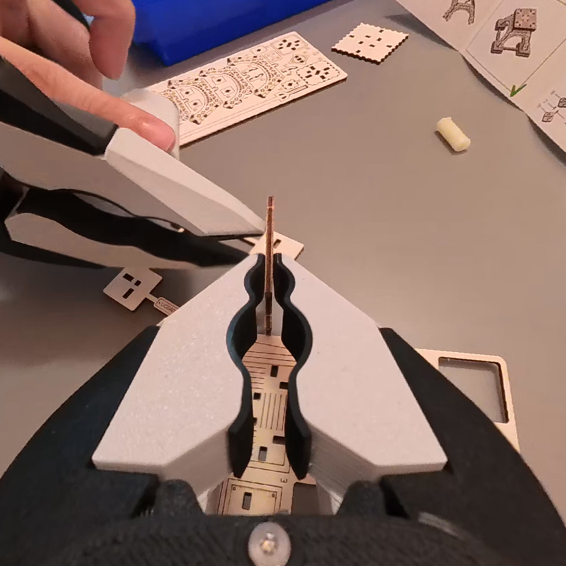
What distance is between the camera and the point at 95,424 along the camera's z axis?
0.223 ft

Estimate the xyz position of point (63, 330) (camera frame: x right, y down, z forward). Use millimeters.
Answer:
(-122, 26, 197)

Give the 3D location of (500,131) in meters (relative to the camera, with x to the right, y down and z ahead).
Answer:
(0.142, -0.099, 0.251)

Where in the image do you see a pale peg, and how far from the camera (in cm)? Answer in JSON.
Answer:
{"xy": [453, 134], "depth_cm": 24.2}

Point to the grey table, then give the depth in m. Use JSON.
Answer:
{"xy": [424, 254], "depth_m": 0.206}

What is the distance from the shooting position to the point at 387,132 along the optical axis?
0.261 meters

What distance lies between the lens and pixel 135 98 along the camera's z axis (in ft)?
0.493

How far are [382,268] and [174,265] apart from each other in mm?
110

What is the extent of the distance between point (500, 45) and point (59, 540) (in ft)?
1.152

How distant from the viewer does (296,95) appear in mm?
289

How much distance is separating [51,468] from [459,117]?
0.971 feet

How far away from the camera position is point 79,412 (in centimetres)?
7.0

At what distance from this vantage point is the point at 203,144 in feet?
0.891

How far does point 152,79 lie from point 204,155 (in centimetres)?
12.2

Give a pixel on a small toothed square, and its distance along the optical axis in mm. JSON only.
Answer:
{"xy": [369, 43], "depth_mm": 318}

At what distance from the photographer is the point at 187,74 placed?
317 mm

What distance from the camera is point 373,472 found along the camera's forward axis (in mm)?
63
